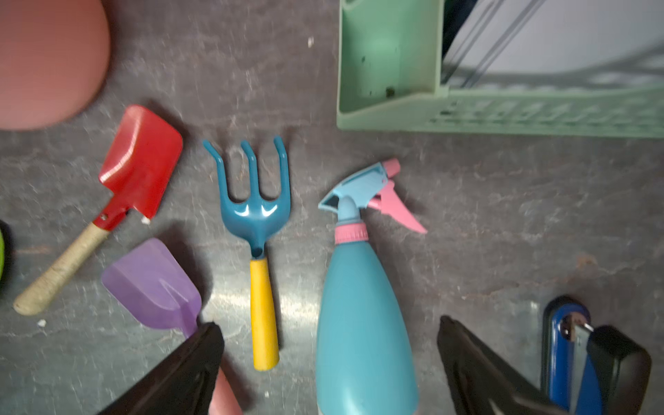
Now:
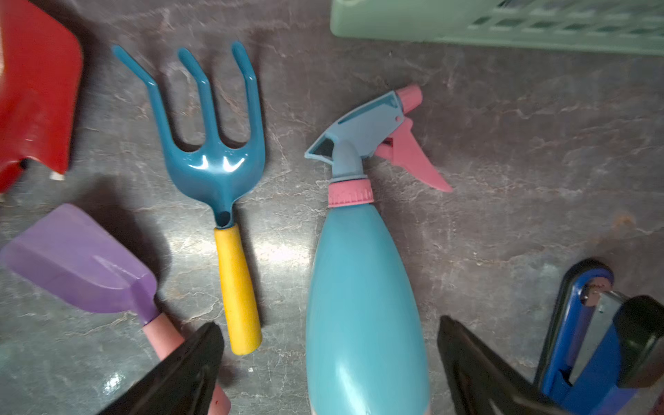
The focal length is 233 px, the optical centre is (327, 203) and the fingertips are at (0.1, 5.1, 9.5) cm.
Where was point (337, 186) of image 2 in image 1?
[341, 228]
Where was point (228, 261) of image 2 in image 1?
[257, 286]
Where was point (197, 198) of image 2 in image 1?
[240, 236]
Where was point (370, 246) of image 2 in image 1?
[367, 273]
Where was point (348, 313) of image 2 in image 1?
[348, 323]
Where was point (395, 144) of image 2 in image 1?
[383, 198]
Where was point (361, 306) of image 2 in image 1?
[358, 318]
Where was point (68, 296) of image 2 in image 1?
[136, 313]
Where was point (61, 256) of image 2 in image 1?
[138, 279]
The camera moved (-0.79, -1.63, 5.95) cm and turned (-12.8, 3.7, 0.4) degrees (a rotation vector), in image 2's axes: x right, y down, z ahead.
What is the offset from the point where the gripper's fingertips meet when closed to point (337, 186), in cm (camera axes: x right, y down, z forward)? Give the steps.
In image 1: (341, 228)
Lens distortion: small
Without the rotation = (341, 228) rotated by (12.8, -3.7, -0.4) degrees = (326, 176)
Disparity in x = 326 - 337 = -11 px
Pixels from centre = 326 - 327 = -1 px
Depth = (focal length · move right - pixels from centre · move ahead) / disparity = (233 · (-0.79) - (-1) · 5.95) / (-11) = (-184.07 - (-5.95)) / (-11) = -178.12 / (-11) = 16.2 cm
Right of the camera = (x - centre x) · depth / focal length = (337 - 327) · 16.2 / 233 = 0.7 cm
Down from the camera = (y - centre y) · depth / focal length = (186 - 203) · 16.2 / 233 = -1.2 cm
Offset = (right, down, depth) - fingertips = (0.7, -1.2, 16.2) - (0.1, 5.1, 9.5) = (0.6, -6.3, 6.7) cm
Is that point where the fingertips would close? no
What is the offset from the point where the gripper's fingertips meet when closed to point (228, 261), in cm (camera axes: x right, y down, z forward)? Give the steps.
In image 1: (257, 286)
Lens distortion: small, but non-square pixels can throw off triangulation
Depth by eye ≈ 17.5 cm
Right of the camera ≈ -7.5 cm
Down from the camera ≈ 4.1 cm
Offset = (right, down, depth) - fingertips = (-7.5, 4.1, 17.5) - (0.1, 5.1, 9.5) = (-7.6, -1.0, 8.0) cm
Is that point where the fingertips would close? no
